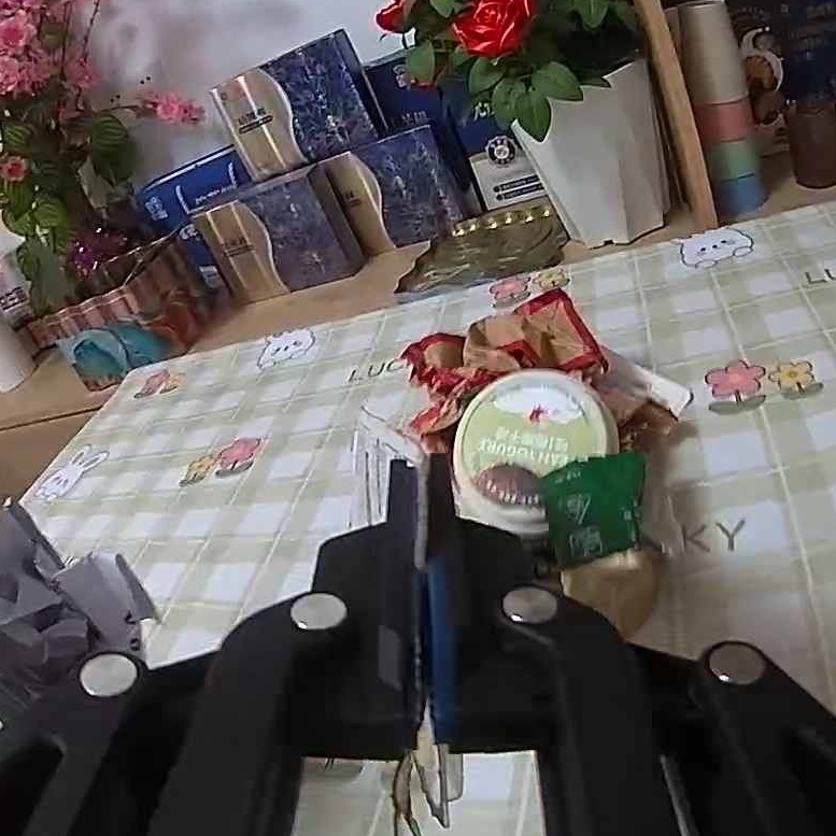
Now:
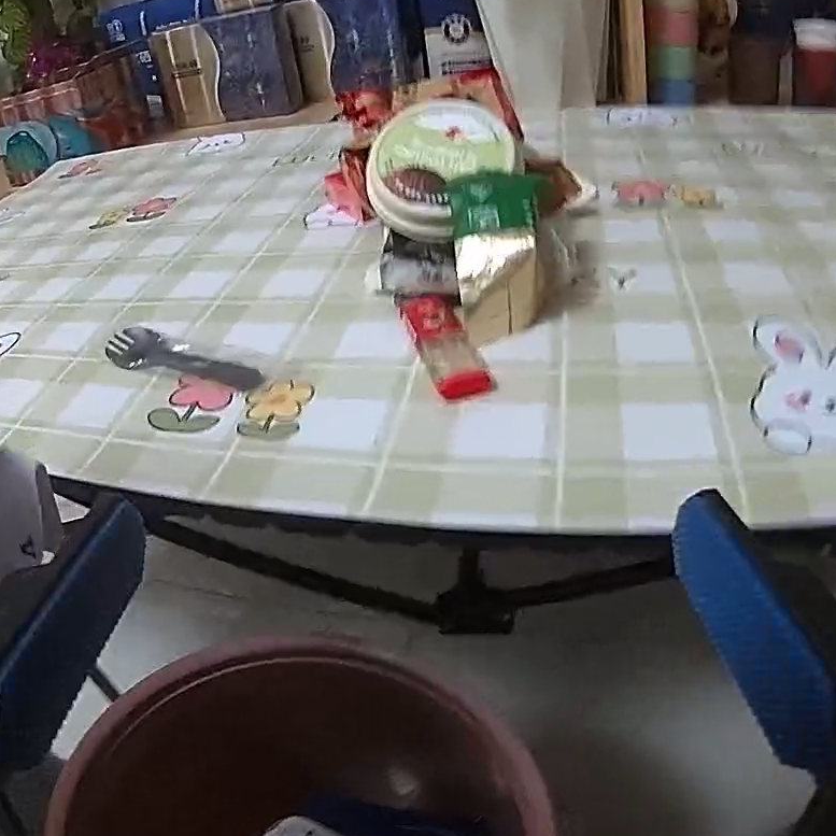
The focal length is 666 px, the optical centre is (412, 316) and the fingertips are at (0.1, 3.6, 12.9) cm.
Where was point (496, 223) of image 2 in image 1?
[599, 548]
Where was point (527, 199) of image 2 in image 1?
[628, 508]
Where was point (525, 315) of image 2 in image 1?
[637, 616]
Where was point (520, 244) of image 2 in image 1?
[626, 563]
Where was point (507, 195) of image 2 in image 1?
[606, 506]
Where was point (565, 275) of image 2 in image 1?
[674, 556]
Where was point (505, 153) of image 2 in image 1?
[595, 431]
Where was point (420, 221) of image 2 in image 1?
[517, 523]
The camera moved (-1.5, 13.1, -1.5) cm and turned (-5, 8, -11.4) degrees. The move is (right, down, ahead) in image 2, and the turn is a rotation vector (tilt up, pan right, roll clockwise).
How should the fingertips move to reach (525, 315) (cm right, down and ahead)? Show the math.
Match in image 1: (637, 616)
Lens distortion: too large to triangulate
Depth by eye: about 30.9 cm
Right of the camera = (x - centre x) * depth / focal length = (525 - 412) * 30.9 / 666 = 5.2 cm
Down from the camera = (y - centre y) * depth / focal length = (315 - 316) * 30.9 / 666 = 0.0 cm
Offset = (right, down, depth) - fingertips = (5.2, 0.0, 30.9) - (0.1, 3.6, 12.9) = (5.1, -3.6, 18.0) cm
Between the fingers? no
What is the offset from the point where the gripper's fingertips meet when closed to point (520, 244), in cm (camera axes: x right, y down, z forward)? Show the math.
Match in image 1: (626, 563)
Lens distortion: too large to triangulate
Depth by eye: about 29.4 cm
Right of the camera = (x - centre x) * depth / focal length = (520 - 412) * 29.4 / 666 = 4.8 cm
Down from the camera = (y - centre y) * depth / focal length = (244 - 316) * 29.4 / 666 = -3.2 cm
Offset = (right, down, depth) - fingertips = (4.8, -3.2, 29.4) - (0.1, 3.6, 12.9) = (4.7, -6.8, 16.5) cm
Between the fingers? no
